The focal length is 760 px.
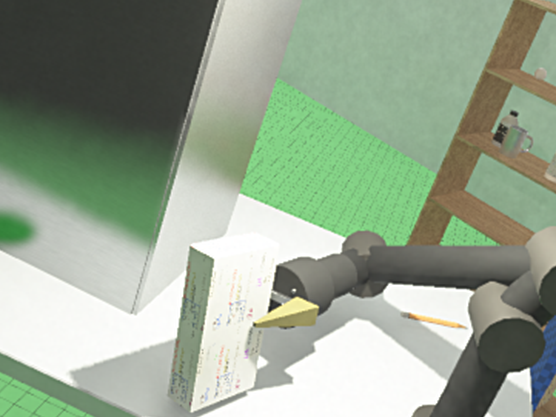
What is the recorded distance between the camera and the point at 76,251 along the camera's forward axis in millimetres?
958

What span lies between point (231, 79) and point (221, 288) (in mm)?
273

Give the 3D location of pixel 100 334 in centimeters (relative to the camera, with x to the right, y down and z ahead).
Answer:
(-21.2, 15.1, 91.2)

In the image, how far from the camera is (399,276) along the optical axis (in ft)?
3.271

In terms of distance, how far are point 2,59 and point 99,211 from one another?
0.214 m

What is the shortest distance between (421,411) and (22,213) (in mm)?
554

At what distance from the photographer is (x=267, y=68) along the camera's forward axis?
104.4 cm

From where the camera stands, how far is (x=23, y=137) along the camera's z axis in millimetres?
928

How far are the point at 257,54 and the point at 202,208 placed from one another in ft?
0.731

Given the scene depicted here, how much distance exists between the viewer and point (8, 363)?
0.840 metres

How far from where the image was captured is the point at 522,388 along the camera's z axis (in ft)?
3.590

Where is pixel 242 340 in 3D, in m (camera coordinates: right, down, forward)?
(-0.039, 0.148, 0.848)

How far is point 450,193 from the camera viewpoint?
2.876m

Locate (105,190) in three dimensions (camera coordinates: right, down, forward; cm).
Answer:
(-20.8, -2.2, 91.3)

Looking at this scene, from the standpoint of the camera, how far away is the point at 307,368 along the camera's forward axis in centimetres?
97.9

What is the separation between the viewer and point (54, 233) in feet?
3.150
